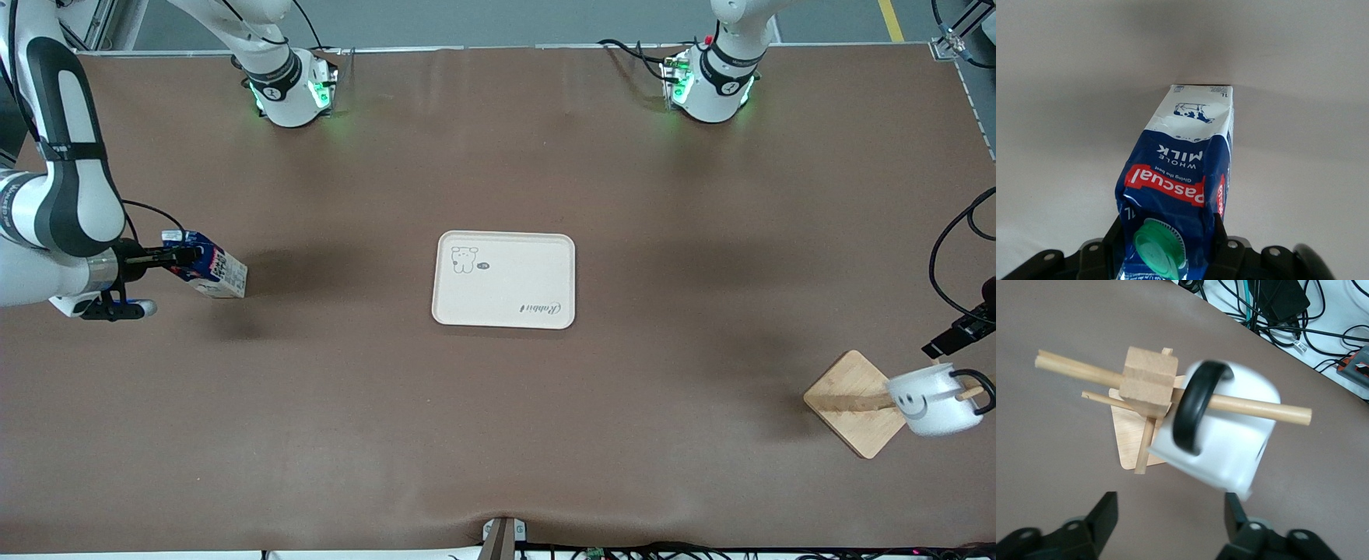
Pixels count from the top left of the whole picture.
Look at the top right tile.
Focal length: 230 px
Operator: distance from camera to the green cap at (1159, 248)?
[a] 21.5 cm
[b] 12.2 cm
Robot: [b] 12.2 cm
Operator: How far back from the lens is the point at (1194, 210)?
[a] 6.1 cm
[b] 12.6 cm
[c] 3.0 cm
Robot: [b] 12.6 cm
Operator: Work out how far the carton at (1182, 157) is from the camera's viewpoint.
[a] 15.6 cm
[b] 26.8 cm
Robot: [a] 15.6 cm
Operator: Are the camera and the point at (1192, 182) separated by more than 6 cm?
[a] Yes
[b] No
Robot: [a] Yes
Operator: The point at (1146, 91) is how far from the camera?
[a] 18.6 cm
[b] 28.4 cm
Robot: [b] 28.4 cm
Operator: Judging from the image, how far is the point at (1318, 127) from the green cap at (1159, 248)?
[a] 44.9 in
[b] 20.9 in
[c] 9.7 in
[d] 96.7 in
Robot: [c] 9.7 in
